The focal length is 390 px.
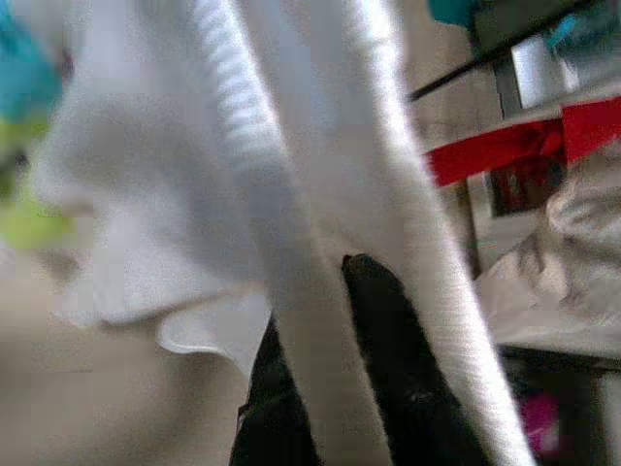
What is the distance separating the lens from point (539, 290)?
730mm

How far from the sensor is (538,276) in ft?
2.416
